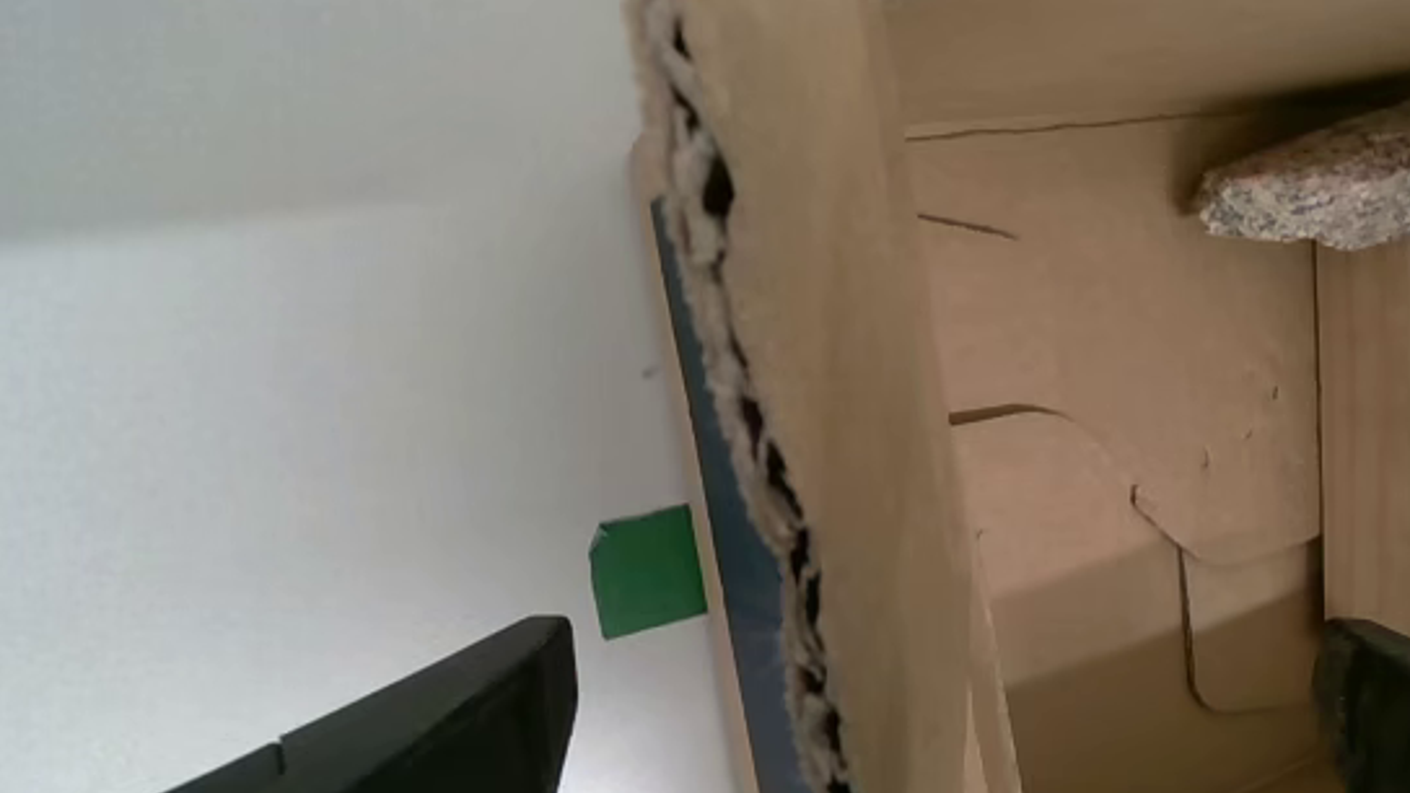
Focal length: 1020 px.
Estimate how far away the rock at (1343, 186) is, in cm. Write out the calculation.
Real size ≈ 3.2 cm
Edges: (1325, 129), (1363, 248)
Size in pixels = √((1363 - 1325)² + (248 - 129)²) = 125 px
Depth = focal length · real size / size in pixels = 1020 · 3.2 / 125 = 26.1 cm
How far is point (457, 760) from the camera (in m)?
0.080
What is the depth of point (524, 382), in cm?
20.8
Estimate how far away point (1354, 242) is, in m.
0.260
